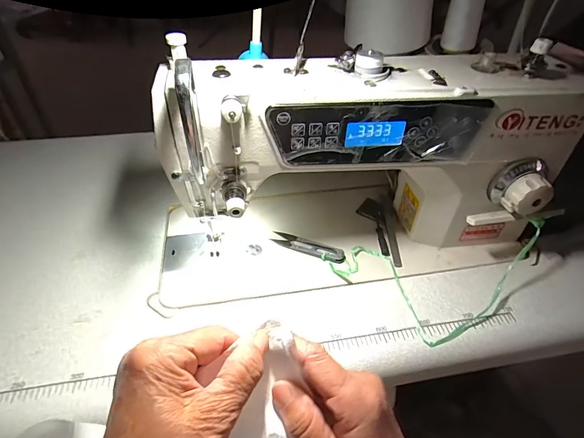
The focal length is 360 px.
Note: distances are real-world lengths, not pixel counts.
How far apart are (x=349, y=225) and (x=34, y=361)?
1.247 feet

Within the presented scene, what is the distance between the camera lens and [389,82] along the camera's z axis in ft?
1.078

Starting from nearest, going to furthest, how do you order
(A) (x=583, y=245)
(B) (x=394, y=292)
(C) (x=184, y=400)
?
1. (C) (x=184, y=400)
2. (B) (x=394, y=292)
3. (A) (x=583, y=245)

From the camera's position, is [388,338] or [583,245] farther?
[583,245]

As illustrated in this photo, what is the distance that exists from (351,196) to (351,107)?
0.754 ft

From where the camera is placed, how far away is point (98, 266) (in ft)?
1.436

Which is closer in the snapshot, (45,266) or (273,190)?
(45,266)

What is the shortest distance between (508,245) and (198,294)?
39.2 cm

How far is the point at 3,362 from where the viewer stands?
35.0 cm

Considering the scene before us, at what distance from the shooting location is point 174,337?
19.8 centimetres

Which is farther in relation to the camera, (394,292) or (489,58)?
(394,292)

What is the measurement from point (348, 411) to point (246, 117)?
0.784 feet

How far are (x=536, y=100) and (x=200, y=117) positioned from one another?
1.015ft

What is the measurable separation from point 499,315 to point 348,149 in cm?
24.9

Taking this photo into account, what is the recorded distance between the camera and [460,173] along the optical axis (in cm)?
42.5

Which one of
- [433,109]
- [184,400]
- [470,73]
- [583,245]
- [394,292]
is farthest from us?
[583,245]

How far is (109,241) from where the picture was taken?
18.39 inches

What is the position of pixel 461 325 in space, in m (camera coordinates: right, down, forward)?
(0.182, 0.114, 0.384)

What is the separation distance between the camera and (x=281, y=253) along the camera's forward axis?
18.10 inches

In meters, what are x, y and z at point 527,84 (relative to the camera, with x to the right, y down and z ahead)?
(0.224, -0.129, 0.339)

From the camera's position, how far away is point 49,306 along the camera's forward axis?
1.301 feet

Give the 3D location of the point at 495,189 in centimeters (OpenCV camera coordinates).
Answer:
(22.4, -3.3, 39.3)

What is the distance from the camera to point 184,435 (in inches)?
6.70
